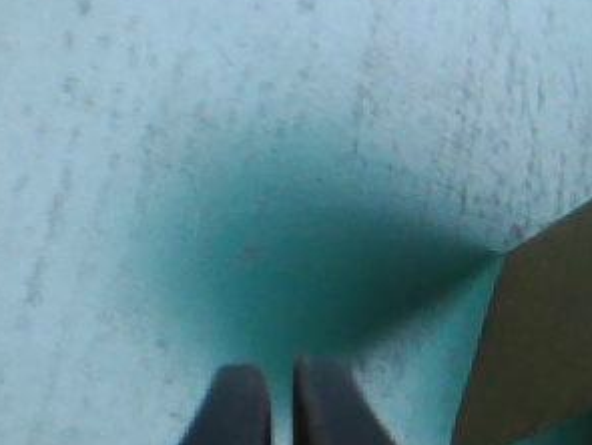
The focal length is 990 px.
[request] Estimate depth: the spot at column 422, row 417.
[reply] Maybe 308 mm.
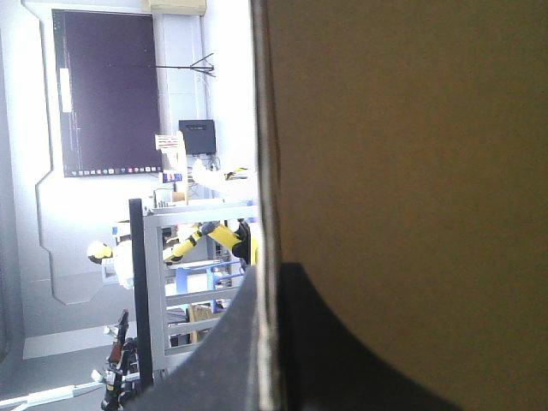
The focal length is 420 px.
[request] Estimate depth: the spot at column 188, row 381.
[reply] Maybe 66 mm.
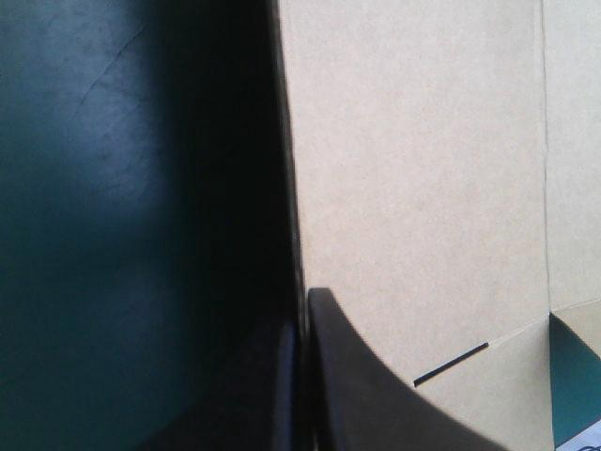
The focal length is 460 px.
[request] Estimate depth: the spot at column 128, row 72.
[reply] Maybe 182 mm.
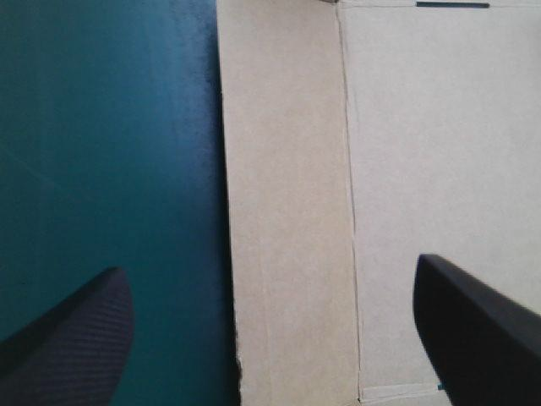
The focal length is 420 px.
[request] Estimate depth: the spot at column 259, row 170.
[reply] Maybe 287 mm.
